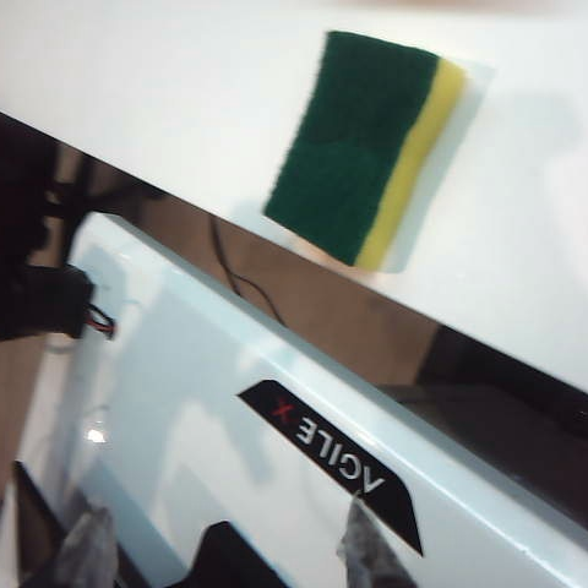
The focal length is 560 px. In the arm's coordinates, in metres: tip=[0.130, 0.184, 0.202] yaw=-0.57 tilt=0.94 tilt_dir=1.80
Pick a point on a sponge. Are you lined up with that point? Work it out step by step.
Sponge: pixel (371, 147)
Going straight down, the gripper lands at: (586, 407)
Offset right in the picture ≈ -0.084 m
Offset up in the picture ≈ 0.116 m
Picture right, in the arm's axes = (cos(yaw), sin(yaw)) = (cos(-0.57), sin(-0.57)) = (0.842, -0.540)
Picture up, in the arm's axes = (-sin(yaw), cos(yaw)) = (0.540, 0.842)
Move = offset right × picture right + offset up × picture up = -0.084 × (0.842, -0.540) + 0.116 × (0.540, 0.842) = (-0.008, 0.143) m
New position = tip + move = (0.130, 0.184) + (-0.008, 0.143) = (0.122, 0.327) m
Distance to move = √((-0.008)² + 0.143²) = 0.143 m
Lined up (within 0.02 m)? 0.143 ≥ 0.02, so no
